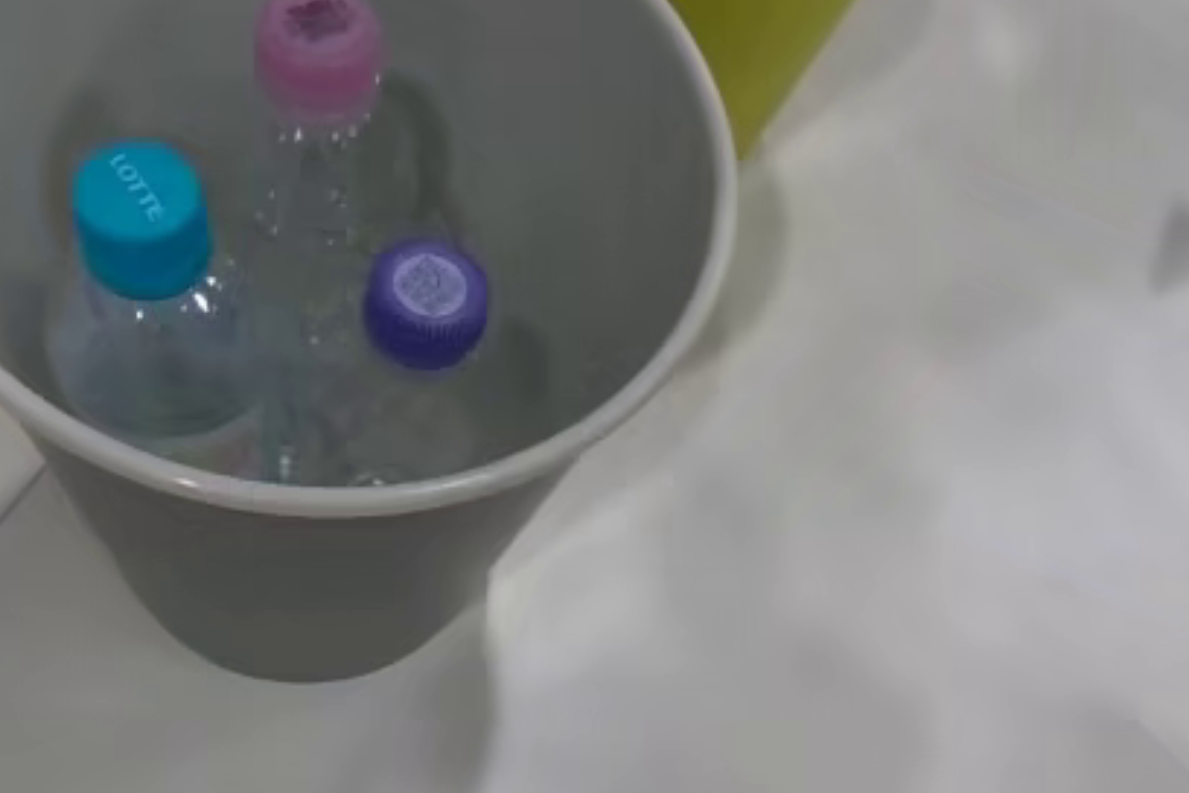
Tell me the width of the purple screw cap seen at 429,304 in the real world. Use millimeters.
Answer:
31 millimeters
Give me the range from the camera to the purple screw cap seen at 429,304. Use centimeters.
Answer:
28.3 centimeters
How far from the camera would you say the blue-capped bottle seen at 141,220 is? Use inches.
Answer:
10.8 inches
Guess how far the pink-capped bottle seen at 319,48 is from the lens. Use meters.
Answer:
0.295 meters
